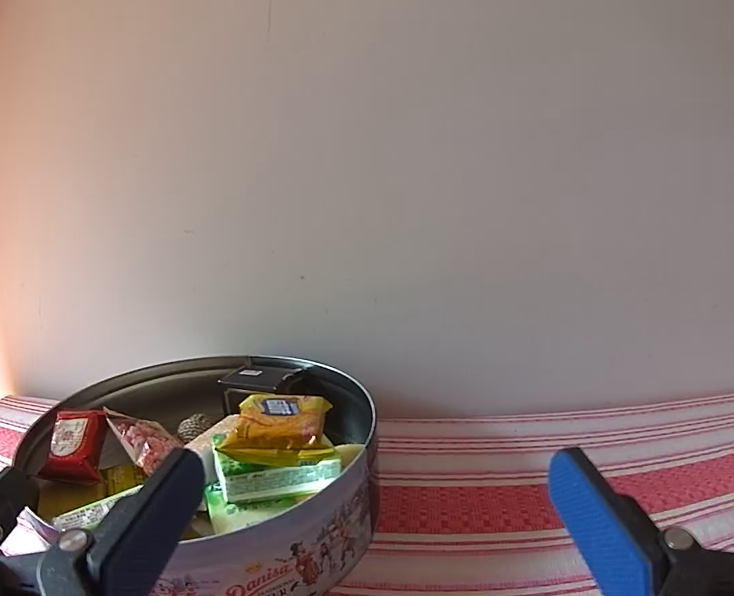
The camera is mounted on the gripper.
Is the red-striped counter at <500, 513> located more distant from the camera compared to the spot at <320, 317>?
no
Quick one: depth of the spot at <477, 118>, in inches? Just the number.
13.5
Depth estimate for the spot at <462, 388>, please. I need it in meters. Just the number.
0.391
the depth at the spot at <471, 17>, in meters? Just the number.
0.318
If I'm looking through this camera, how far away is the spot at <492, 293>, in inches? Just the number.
14.6
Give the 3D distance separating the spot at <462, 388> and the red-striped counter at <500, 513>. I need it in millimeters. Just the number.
159
